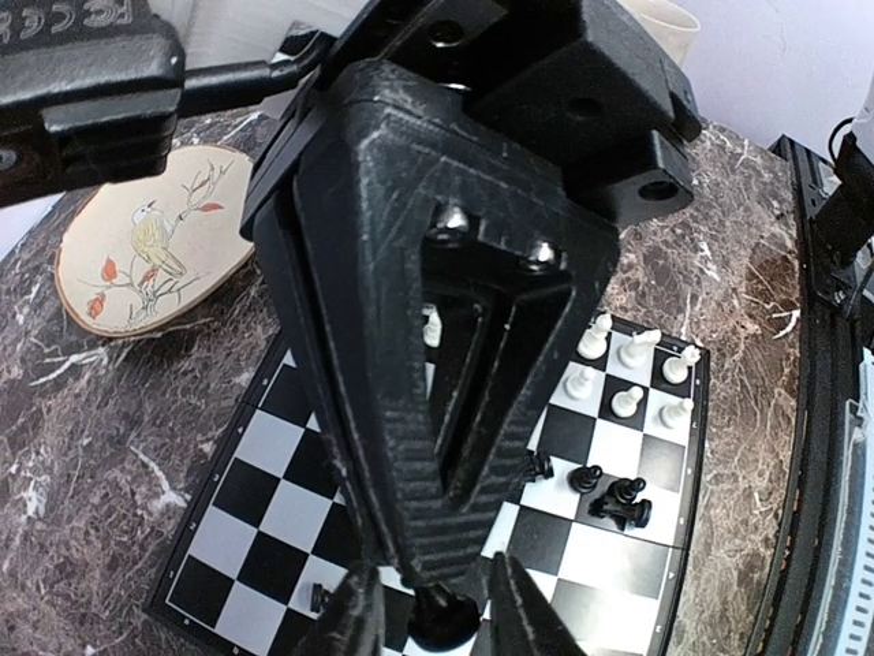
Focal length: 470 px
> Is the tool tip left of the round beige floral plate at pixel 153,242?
no
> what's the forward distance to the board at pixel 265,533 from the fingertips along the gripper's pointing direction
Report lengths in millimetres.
99 millimetres more.
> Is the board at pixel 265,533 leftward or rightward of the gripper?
That's left.
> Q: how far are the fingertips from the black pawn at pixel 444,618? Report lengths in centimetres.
It's 1.1 centimetres.
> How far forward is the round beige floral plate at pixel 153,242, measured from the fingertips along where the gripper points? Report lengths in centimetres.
Approximately 26.9 centimetres.
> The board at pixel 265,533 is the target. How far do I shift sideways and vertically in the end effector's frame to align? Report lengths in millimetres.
Go 89 millimetres to the left and 104 millimetres down.
